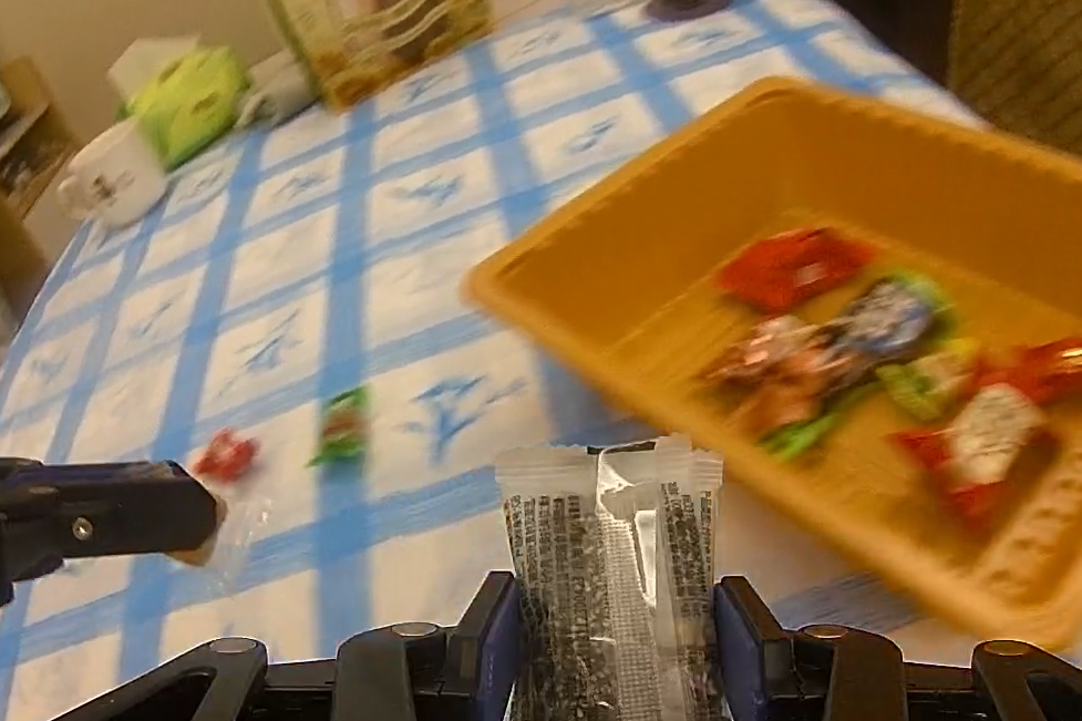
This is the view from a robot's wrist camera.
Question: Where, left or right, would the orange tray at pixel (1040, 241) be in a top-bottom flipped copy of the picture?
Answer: right

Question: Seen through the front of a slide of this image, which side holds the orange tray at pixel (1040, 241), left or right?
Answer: right

